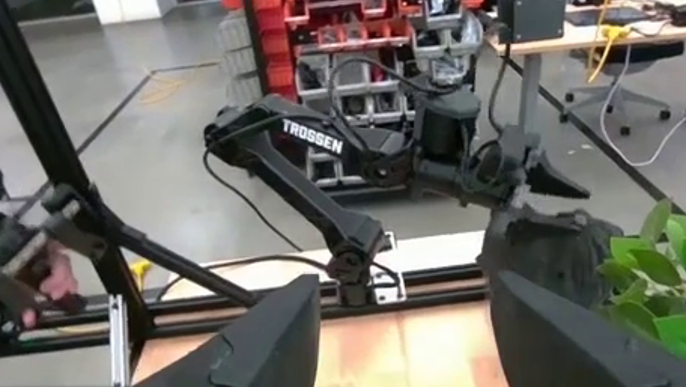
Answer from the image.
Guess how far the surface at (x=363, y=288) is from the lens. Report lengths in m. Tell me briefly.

The surface at (x=363, y=288) is at a depth of 0.81 m.

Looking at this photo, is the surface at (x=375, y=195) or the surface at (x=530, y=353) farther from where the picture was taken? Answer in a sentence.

Comparing how far the surface at (x=375, y=195) and the surface at (x=530, y=353) are from the camera, the farther is the surface at (x=375, y=195).

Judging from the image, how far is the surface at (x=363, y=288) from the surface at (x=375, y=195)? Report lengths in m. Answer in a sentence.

The surface at (x=363, y=288) and the surface at (x=375, y=195) are 1.92 m apart.

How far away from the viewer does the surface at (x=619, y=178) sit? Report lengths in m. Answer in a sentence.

From where the picture was taken, the surface at (x=619, y=178) is about 2.78 m away.

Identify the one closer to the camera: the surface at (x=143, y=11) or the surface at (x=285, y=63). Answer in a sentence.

In the depth comparison of the surface at (x=143, y=11) and the surface at (x=285, y=63), the closer one is the surface at (x=285, y=63).

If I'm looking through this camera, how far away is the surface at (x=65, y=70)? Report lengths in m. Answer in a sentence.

The photo places the surface at (x=65, y=70) at a depth of 5.31 m.

